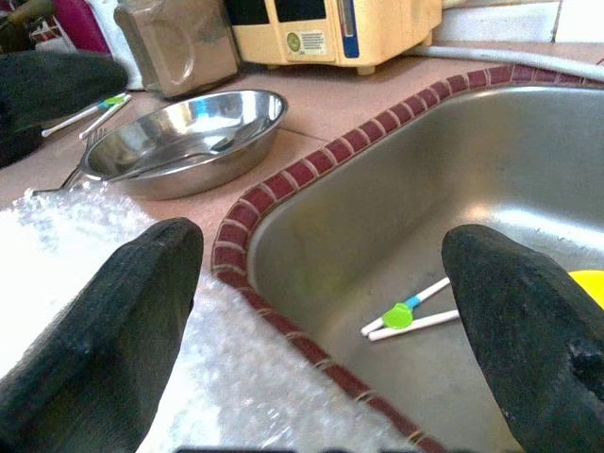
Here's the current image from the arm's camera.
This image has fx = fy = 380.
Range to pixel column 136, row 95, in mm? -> 548
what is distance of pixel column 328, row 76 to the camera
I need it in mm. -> 418
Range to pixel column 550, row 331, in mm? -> 61
